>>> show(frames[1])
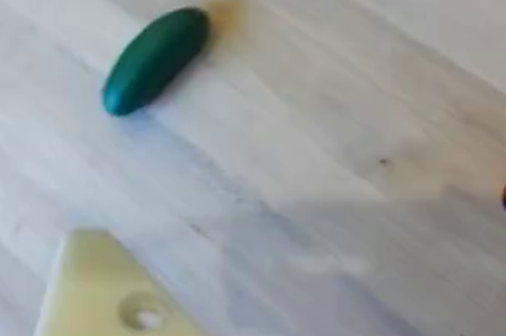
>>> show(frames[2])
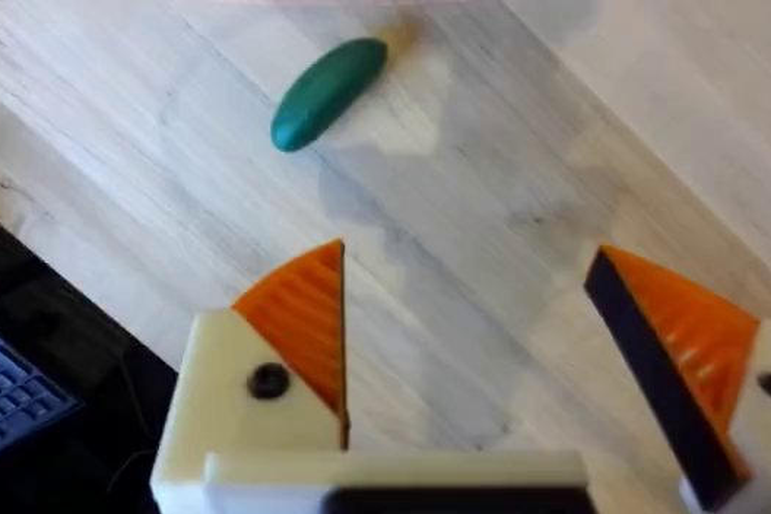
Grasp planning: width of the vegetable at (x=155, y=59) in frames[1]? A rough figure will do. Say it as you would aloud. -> four centimetres
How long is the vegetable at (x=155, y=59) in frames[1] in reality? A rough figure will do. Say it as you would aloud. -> nine centimetres
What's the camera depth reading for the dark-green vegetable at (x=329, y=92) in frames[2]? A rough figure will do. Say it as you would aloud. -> thirty-four centimetres
